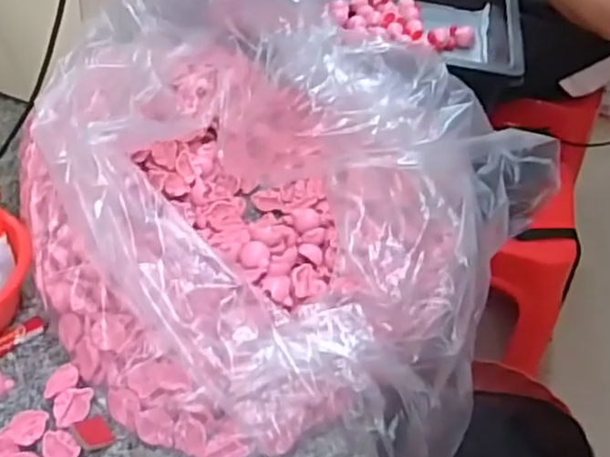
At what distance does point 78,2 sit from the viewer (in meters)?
0.72

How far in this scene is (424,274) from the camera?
0.66m

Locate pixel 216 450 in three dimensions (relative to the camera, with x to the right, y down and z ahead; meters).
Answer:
(-0.073, 0.183, 0.549)

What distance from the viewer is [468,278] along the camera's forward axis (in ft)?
2.12

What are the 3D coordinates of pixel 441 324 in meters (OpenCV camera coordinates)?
(0.124, 0.088, 0.616)

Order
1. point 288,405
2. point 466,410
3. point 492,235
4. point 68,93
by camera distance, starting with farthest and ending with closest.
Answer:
point 492,235 → point 466,410 → point 68,93 → point 288,405

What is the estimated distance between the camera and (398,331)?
2.037 ft

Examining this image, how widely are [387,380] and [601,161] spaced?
152.8cm

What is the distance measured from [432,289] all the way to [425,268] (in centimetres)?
2.5

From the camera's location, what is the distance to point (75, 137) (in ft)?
1.90

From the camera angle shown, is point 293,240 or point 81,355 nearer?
point 81,355

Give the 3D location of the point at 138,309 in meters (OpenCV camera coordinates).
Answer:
(-0.146, 0.072, 0.584)

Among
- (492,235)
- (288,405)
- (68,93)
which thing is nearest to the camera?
(288,405)

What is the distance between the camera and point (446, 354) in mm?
594

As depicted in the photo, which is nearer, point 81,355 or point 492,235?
point 81,355

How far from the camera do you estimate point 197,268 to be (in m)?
0.59

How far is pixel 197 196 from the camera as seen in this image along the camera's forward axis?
724 mm

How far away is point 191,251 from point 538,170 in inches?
16.44

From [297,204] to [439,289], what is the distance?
18.7 cm

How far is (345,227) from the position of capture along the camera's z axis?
655 mm

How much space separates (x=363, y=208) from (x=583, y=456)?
1.315 ft

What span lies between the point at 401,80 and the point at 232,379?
0.37 m

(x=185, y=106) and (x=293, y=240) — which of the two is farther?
(x=185, y=106)
